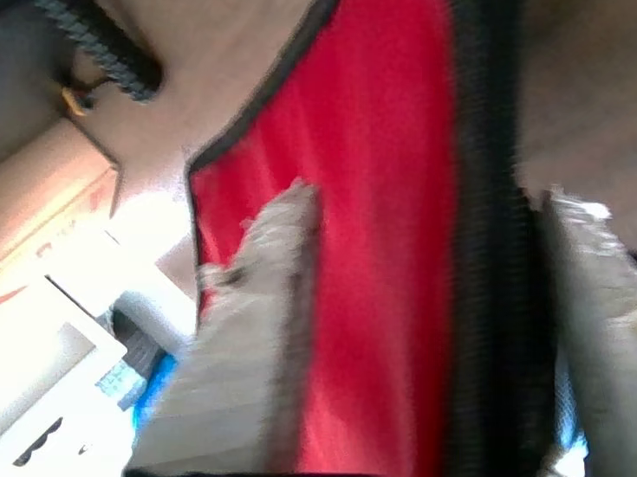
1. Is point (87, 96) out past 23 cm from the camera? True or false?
true
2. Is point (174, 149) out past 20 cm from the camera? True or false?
true
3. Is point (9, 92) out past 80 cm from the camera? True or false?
false
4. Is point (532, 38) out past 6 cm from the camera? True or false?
true
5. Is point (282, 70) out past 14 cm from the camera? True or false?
true
